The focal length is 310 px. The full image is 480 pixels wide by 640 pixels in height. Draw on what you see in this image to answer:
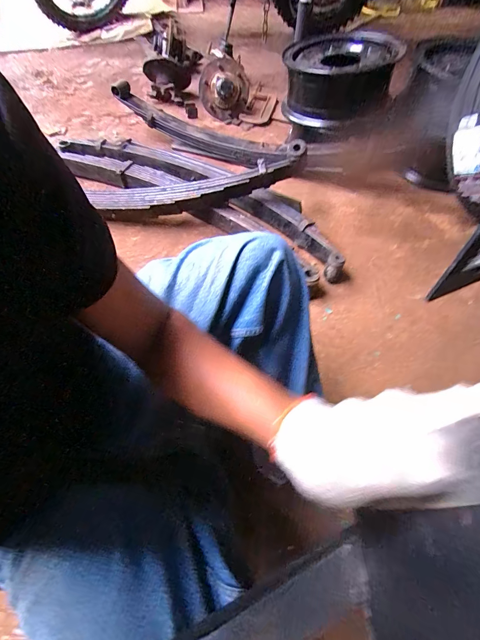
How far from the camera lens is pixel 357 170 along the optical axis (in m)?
1.175

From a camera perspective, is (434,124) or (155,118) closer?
(434,124)

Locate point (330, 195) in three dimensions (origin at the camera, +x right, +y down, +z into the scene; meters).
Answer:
(0.345, -0.472, 1.180)

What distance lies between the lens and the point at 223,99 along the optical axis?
57.35 inches

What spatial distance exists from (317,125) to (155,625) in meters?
1.368

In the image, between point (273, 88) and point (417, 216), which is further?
point (273, 88)

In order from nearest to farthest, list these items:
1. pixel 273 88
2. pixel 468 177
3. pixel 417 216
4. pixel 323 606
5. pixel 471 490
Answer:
pixel 471 490, pixel 323 606, pixel 468 177, pixel 417 216, pixel 273 88

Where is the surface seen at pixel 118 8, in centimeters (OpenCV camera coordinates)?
(-78.9, -203.1, 202.9)

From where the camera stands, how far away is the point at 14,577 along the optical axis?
1.188 ft

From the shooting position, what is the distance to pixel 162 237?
3.671 feet

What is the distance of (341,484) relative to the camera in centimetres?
19.3

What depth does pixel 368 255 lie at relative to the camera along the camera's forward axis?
1.039 meters

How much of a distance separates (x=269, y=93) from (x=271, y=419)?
1815 mm

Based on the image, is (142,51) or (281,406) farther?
(142,51)

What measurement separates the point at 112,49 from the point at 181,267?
2.334 meters

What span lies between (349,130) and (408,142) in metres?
0.271

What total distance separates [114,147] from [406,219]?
1.135 meters

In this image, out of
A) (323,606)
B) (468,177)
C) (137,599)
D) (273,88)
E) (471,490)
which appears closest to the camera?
(471,490)

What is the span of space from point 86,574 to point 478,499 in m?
0.419

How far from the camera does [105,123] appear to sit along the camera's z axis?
1494 millimetres

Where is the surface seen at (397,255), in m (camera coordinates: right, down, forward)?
(0.525, -0.216, 1.035)

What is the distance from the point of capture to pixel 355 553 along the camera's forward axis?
269mm

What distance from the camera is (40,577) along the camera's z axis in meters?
0.360
